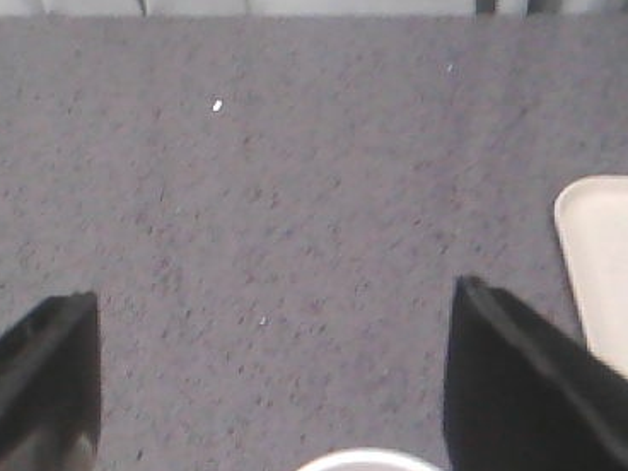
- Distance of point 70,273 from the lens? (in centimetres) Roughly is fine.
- 52 cm
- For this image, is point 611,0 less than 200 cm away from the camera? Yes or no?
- yes
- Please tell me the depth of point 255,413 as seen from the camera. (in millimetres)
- 453 mm
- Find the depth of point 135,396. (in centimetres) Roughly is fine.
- 46 cm
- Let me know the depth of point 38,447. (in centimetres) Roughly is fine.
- 9 cm
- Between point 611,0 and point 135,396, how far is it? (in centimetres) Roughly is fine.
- 52 cm
